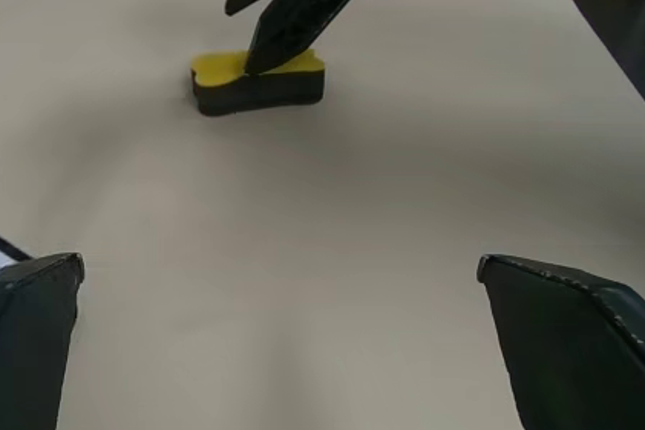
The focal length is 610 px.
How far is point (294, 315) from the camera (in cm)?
21.1
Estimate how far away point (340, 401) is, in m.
0.183
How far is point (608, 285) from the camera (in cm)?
7.2
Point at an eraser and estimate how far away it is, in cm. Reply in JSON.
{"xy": [225, 91], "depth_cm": 31.7}
